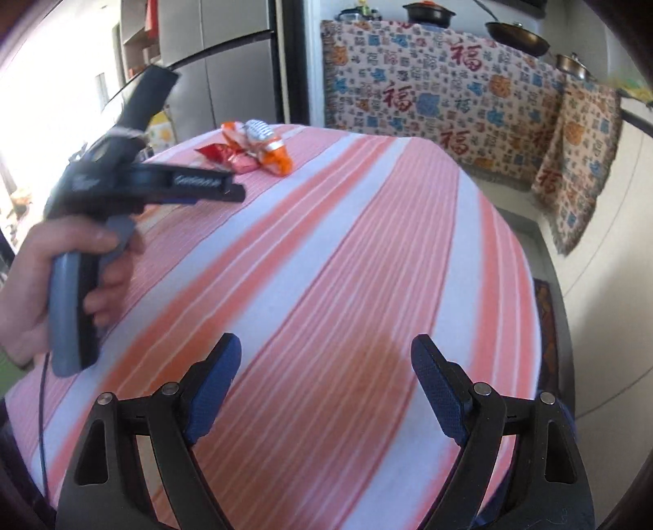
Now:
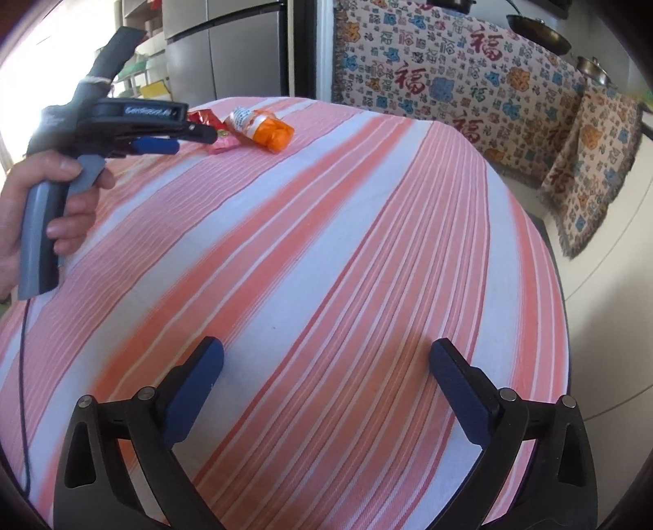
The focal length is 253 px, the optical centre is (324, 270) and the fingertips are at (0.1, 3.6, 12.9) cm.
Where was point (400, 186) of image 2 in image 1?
[377, 197]
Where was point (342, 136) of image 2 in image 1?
[329, 158]
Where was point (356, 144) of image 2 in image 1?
[342, 164]
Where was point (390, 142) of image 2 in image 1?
[371, 160]
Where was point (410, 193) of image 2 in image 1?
[384, 202]
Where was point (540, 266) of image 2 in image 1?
[505, 260]
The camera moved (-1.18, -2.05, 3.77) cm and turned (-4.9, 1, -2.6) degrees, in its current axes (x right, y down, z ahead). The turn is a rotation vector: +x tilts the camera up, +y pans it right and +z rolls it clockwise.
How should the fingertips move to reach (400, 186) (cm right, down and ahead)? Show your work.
In image 1: (377, 197)
Lens distortion: too large to triangulate
Depth ≈ 19.4 cm
Right of the camera ≈ 6.3 cm
Down from the camera ≈ -6.9 cm
From the fingertips = (right, down, depth) - fingertips = (6.3, -6.9, 19.4) - (0.1, 3.6, 12.9) = (6.2, -10.5, 6.5) cm
Between the fingers? no
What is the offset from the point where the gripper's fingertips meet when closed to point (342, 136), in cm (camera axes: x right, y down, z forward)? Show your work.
In image 1: (329, 158)
Lens distortion: too large to triangulate
Depth ≈ 25.8 cm
Right of the camera ≈ 2.1 cm
Down from the camera ≈ -15.2 cm
From the fingertips = (right, down, depth) - fingertips = (2.1, -15.2, 25.8) - (0.1, 3.6, 12.9) = (2.0, -18.8, 12.9) cm
Between the fingers? no
